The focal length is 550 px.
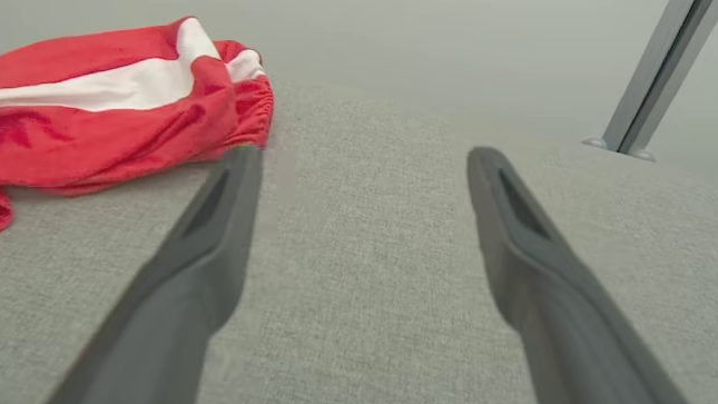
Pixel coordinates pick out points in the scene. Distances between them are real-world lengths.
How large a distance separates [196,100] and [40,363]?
0.487ft

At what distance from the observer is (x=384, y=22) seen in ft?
2.375

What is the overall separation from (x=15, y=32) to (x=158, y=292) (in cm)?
97.6

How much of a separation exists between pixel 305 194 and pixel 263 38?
1.669ft

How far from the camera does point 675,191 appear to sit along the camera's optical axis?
1.375 feet

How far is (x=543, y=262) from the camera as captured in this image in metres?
0.078

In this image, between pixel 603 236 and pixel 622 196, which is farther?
pixel 622 196

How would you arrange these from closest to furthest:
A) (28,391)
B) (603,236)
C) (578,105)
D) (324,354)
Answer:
(28,391)
(324,354)
(603,236)
(578,105)

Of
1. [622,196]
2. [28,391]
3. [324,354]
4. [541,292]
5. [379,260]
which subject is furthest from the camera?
[622,196]

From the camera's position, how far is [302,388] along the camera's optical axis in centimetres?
23.3

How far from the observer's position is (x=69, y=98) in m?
0.319

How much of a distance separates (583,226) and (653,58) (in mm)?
462

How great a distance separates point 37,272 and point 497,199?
239mm

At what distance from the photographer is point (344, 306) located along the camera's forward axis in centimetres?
26.8

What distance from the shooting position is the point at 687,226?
0.377 meters

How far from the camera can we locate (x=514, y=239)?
8.1 cm

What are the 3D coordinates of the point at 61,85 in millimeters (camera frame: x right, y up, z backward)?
(-178, 70, -324)

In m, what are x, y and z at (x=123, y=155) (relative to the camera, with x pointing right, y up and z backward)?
(-0.128, 0.026, -0.299)

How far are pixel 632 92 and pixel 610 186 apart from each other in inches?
15.13

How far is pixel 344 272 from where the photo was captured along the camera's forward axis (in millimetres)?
286

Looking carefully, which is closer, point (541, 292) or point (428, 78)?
point (541, 292)

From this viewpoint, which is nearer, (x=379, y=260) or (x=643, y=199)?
(x=379, y=260)

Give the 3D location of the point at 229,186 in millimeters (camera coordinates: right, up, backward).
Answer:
(-22, 3, -93)
